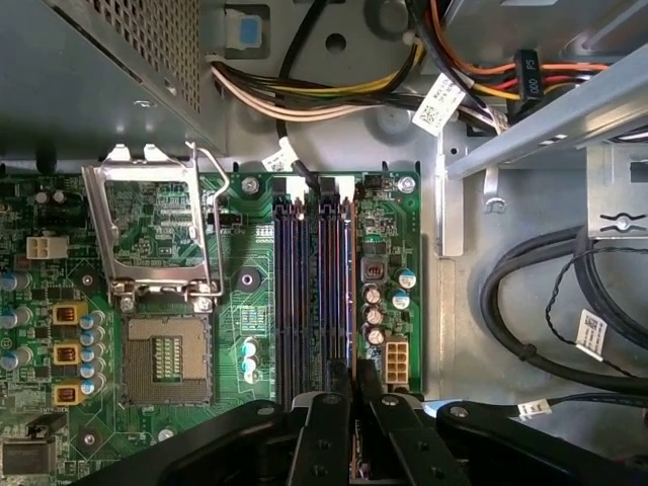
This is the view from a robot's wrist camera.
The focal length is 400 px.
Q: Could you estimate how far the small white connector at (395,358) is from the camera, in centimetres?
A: 17.5cm
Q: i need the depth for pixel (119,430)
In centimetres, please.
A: 18.5cm
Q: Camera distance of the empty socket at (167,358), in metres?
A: 0.184m
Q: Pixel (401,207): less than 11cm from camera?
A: No
